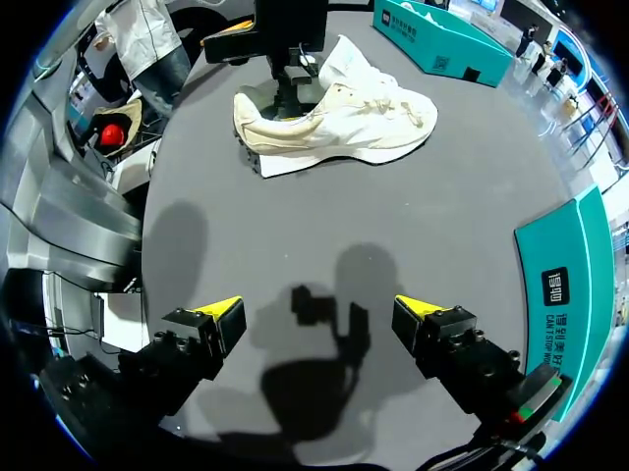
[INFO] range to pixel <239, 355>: 8.2 inches.
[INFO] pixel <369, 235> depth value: 9.7 inches.
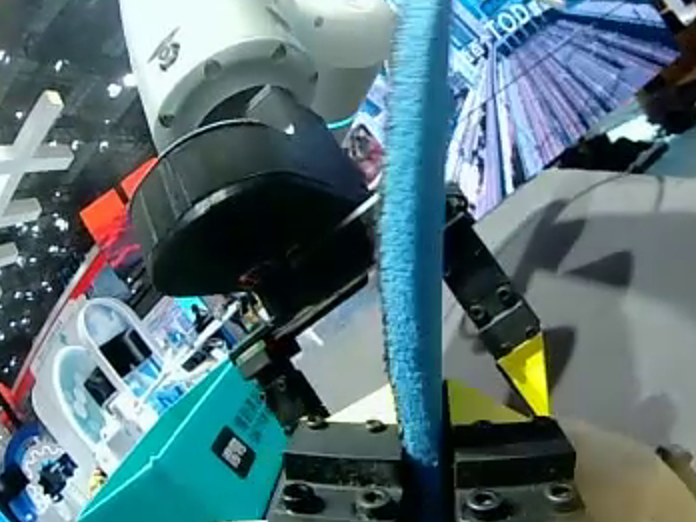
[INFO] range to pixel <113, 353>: 197.9 inches.
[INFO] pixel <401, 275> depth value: 2.8 inches.
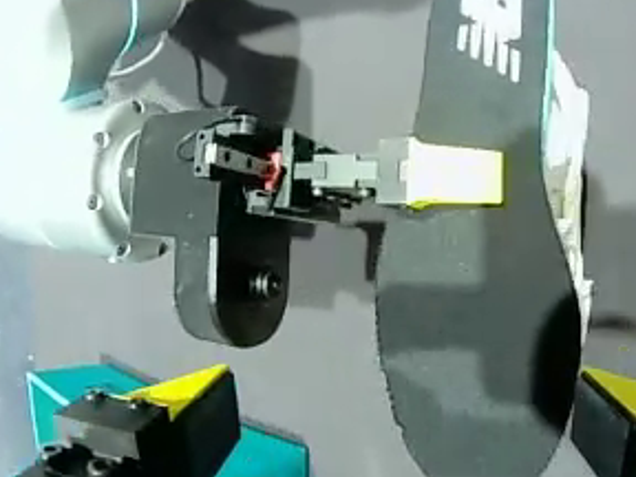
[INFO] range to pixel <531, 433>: 6.6 inches.
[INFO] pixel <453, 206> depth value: 7.4 inches.
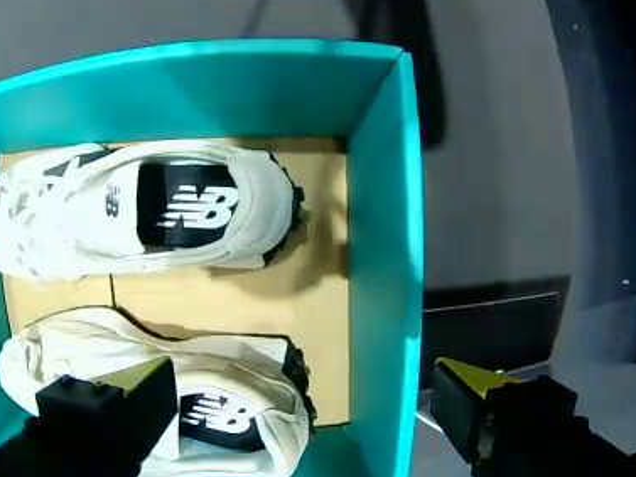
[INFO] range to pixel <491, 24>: 12.4 inches.
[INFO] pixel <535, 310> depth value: 13.5 inches.
